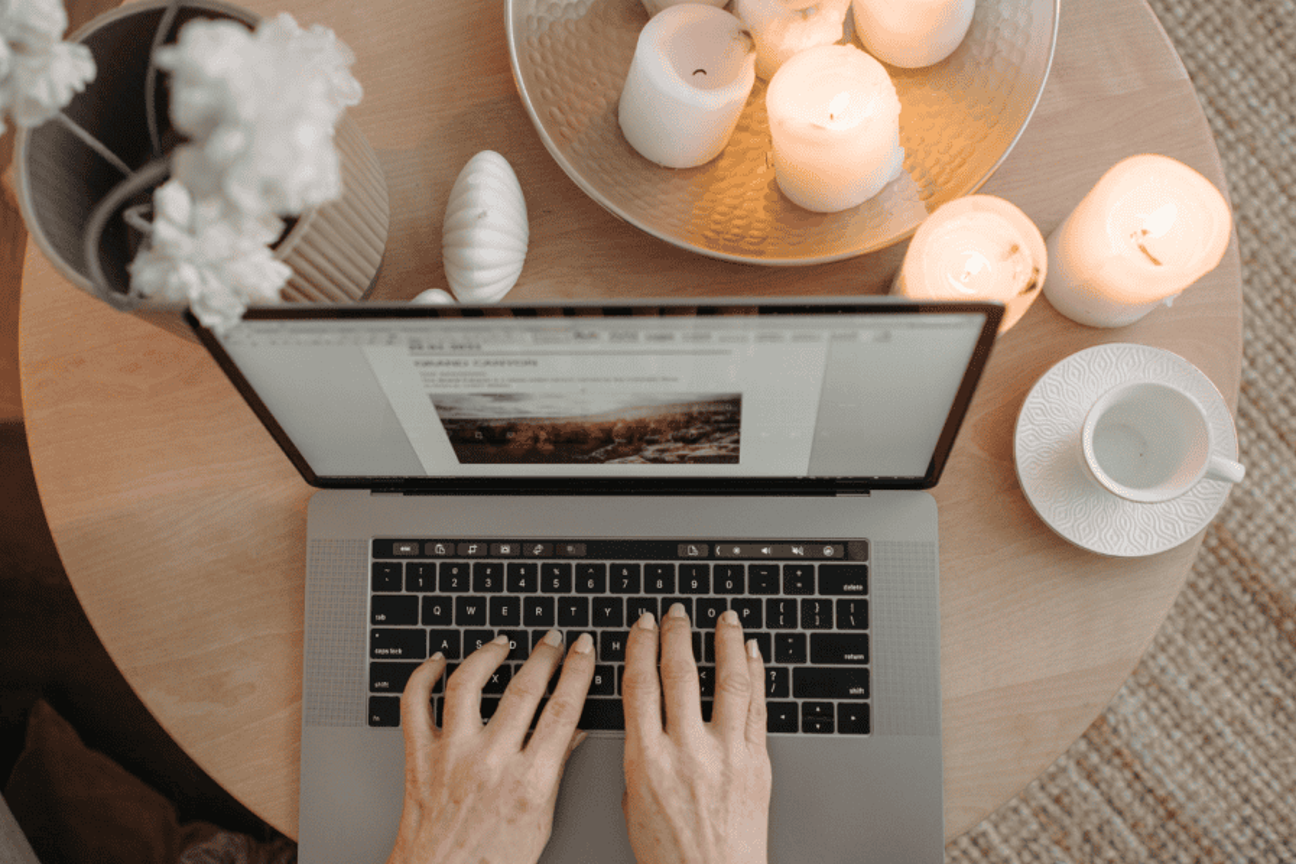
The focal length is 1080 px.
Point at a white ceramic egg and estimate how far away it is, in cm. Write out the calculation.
Location: (486, 230)
Edge pixels: (480, 302), (491, 152)
Size in the image = sqrt((491 - 480)**2 + (302 - 152)**2) = 150 px
Real size ~ 8.2 cm
Distance = focal length * real size / size in the image = 1080 * 8.2 / 150 = 59.0 cm
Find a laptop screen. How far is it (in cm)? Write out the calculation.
Location: (617, 387)
Edge pixels: (244, 387), (973, 387)
Size in the image = 973 - 244 = 729 px
Real size ~ 34.1 cm
Distance = focal length * real size / size in the image = 1080 * 34.1 / 729 = 50.5 cm
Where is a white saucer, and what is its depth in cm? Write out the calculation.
Location: (1065, 465)
Edge pixels: (1071, 356), (1150, 554)
Size in the image = sqrt((1150 - 1071)**2 + (554 - 356)**2) = 213 px
Real size ~ 11.7 cm
Distance = focal length * real size / size in the image = 1080 * 11.7 / 213 = 59.3 cm
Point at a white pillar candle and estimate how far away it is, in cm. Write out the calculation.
Location: (1136, 242)
Edge pixels: (1055, 307), (1210, 184)
Size in the image = sqrt((1210 - 1055)**2 + (307 - 184)**2) = 198 px
Real size ~ 10.2 cm
Distance = focal length * real size / size in the image = 1080 * 10.2 / 198 = 55.6 cm
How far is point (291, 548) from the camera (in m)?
0.622
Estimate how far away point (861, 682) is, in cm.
58.5
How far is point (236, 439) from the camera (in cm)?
62.9
